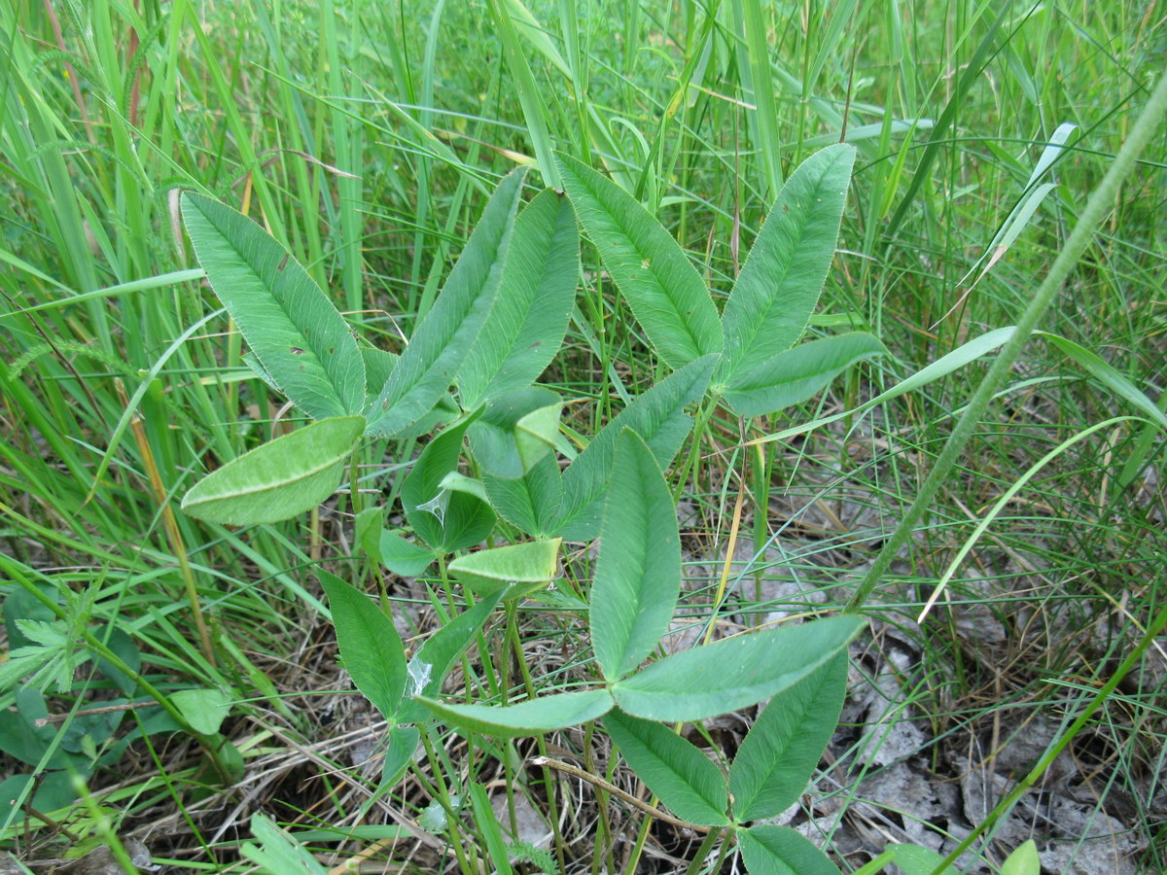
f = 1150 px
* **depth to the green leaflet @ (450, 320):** 0.201 m.
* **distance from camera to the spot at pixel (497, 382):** 0.217 m.
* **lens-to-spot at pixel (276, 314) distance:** 0.213 m.
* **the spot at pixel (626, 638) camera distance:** 0.197 m.
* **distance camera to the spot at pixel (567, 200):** 0.213 m.
